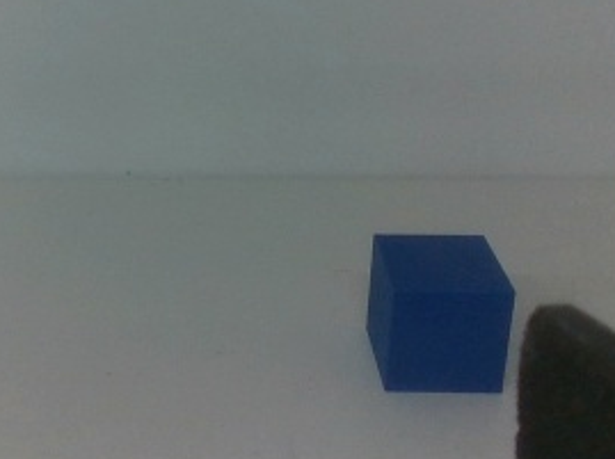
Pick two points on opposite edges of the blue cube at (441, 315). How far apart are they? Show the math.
Physical span ≈ 6.9 cm
Opposite edges: (441, 236), (441, 391)
Span in pixels = 391 - 236 = 155 px
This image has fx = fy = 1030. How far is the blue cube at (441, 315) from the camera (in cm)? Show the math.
Distance from the camera = focal length × physical span / span in pixels = 1030 × 6.9 / 155 = 45.9 cm
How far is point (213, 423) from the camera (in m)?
0.431
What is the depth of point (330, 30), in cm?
62.0
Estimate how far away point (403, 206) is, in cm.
61.6
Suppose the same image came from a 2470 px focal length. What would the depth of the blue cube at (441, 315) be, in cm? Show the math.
Distance from the camera = focal length × physical span / span in pixels = 2470 × 6.9 / 155 = 110.0 cm
